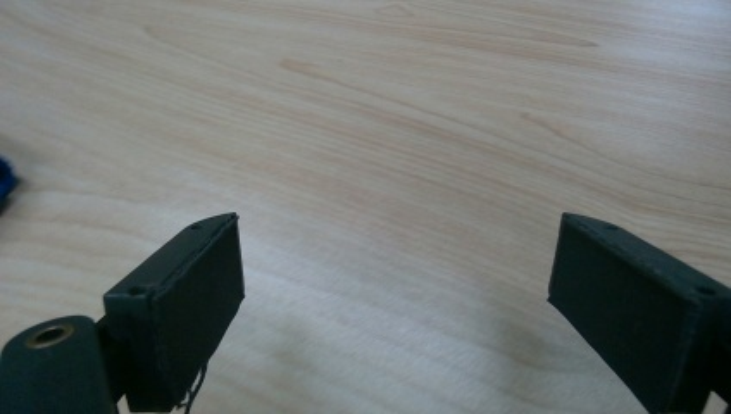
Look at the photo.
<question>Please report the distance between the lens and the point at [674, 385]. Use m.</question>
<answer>about 0.061 meters</answer>
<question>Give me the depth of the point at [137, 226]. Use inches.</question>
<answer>about 5.6 inches</answer>
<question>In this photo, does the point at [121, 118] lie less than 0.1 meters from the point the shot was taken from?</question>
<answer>no</answer>
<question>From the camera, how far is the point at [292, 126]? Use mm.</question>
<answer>about 164 millimeters</answer>
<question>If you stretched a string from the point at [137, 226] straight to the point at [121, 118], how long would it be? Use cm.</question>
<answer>about 6.4 centimeters</answer>
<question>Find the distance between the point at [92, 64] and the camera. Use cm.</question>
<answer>about 19.7 centimeters</answer>
